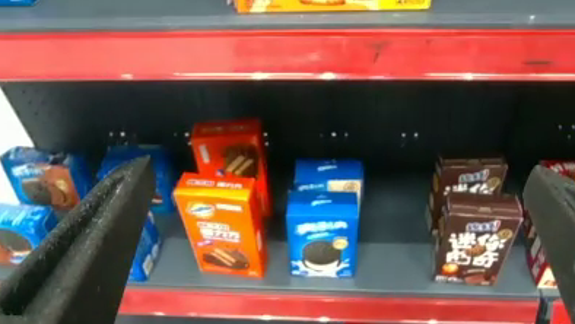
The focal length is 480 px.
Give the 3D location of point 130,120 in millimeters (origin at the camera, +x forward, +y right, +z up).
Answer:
(892, -285, 74)

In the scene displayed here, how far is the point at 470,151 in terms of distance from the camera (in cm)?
85.2

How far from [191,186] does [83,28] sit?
0.254 metres

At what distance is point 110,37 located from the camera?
432mm

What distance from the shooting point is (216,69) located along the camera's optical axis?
432 millimetres

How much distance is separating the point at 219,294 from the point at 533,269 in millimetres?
467

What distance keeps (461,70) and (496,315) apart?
444 millimetres

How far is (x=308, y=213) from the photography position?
64.4 centimetres

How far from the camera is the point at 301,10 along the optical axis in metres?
0.437

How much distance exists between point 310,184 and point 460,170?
0.215 metres

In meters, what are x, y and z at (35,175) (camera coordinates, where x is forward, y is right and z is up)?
(0.828, -0.429, -0.025)

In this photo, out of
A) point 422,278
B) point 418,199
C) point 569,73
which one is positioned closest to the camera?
point 569,73

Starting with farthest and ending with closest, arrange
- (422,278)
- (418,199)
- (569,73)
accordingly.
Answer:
(418,199) → (422,278) → (569,73)

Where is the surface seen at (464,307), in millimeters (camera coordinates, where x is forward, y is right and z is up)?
(687, 264, -216)

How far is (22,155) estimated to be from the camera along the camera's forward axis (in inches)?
32.19

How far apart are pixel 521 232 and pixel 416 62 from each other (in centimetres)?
45.7

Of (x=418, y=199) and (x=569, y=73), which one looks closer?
(x=569, y=73)

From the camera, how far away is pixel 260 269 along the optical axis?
715 millimetres

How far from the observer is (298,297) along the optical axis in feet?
2.313

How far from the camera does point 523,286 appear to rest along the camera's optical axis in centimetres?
67.4

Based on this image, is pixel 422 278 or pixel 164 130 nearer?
pixel 422 278

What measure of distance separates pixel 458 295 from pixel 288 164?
0.384 m
